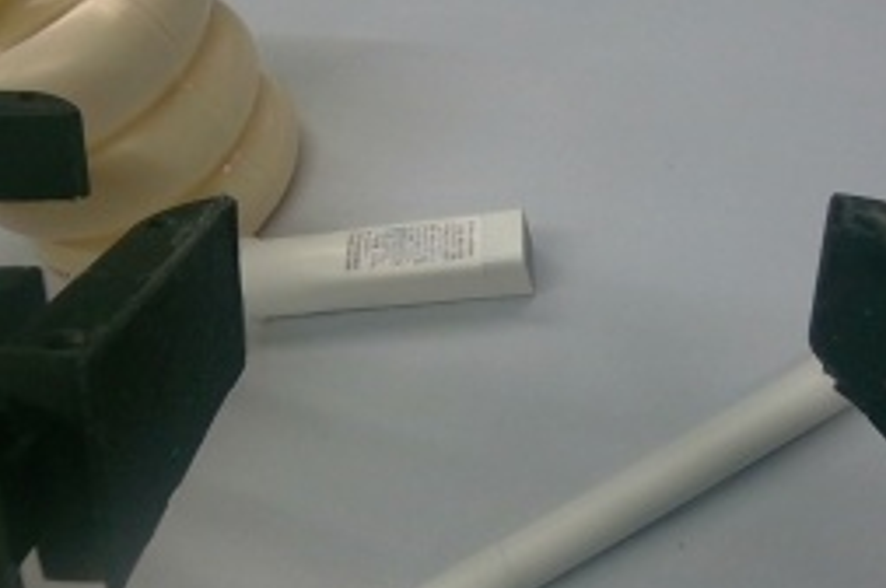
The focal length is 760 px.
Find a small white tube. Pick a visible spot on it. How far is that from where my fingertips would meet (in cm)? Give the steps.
Where the fingertips would meet: pixel (517, 235), depth ≈ 11.2 cm
Small white tube: pixel (796, 400), depth ≈ 17.2 cm
Forward = object depth - fingertip depth = 17.2 - 11.2 = 6.0 cm
Right of the fingertips ≈ 6.8 cm
Down from the fingertips ≈ 4.1 cm
Total distance = √(forward² + right² + down²) = √(6.0² + 6.8² + 4.1²) = 10.0 cm
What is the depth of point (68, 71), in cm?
19.5
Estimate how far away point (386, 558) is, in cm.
18.6
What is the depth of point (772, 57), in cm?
25.5
